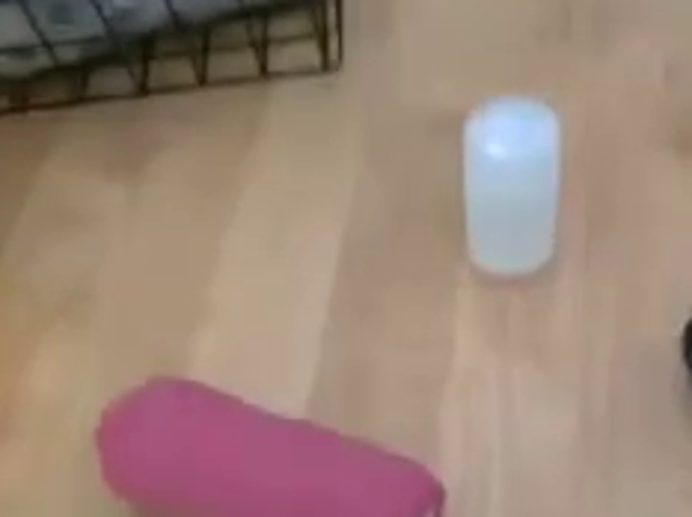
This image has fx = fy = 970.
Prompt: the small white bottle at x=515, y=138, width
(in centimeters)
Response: 3.1 cm.

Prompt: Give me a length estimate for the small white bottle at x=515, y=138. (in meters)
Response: 0.062 m.

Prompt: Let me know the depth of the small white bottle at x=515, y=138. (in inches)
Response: 12.1 in.

